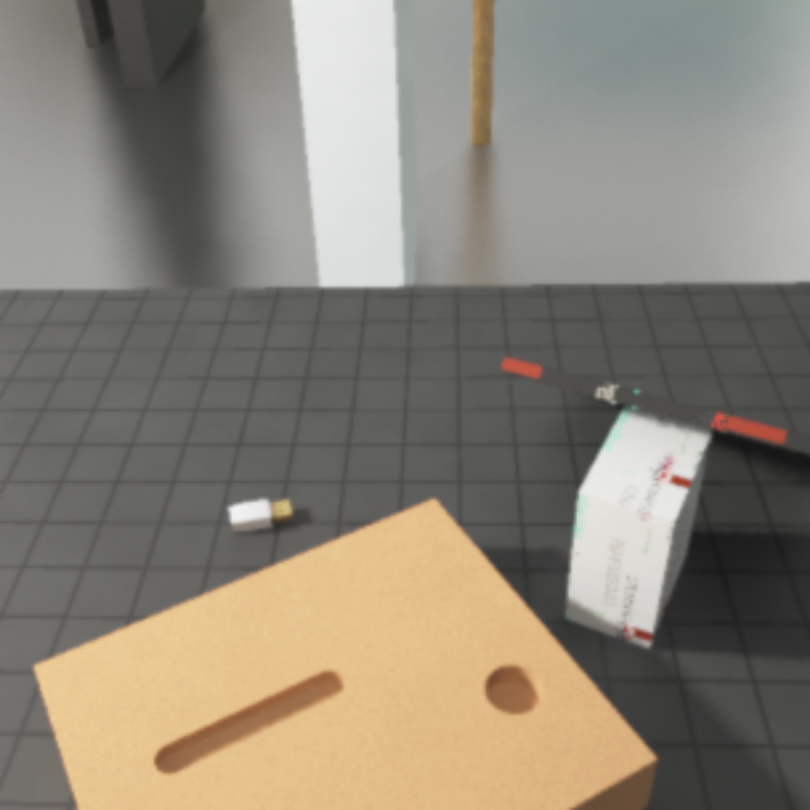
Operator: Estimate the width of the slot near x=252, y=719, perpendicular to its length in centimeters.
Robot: 1.5 cm.
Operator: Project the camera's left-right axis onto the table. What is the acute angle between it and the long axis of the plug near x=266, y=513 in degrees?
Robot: 13 degrees.
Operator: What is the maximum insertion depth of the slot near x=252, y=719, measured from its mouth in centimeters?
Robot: 0.8 cm.
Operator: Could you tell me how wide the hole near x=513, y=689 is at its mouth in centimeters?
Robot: 2.6 cm.
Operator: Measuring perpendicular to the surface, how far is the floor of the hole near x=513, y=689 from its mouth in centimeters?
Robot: 1.2 cm.
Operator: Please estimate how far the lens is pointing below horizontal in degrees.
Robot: 38 degrees.
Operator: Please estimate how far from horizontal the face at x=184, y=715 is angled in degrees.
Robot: 1 degree.
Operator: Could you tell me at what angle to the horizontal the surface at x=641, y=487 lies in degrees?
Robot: 0 degrees.
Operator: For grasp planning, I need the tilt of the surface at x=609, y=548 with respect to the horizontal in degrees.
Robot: 90 degrees.
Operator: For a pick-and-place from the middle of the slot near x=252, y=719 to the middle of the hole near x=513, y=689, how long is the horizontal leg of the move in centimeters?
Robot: 11.6 cm.
